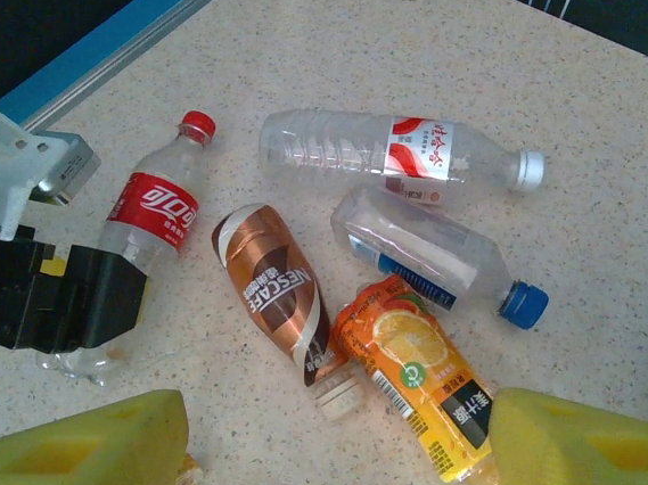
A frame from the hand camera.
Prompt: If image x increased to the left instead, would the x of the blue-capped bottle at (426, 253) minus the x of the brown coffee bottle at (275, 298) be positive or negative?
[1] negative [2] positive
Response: [1]

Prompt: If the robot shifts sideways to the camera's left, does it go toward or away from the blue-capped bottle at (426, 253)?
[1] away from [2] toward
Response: [1]

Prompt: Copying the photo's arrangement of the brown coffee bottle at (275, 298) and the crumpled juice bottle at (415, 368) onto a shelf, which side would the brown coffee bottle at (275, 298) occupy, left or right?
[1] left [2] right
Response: [1]

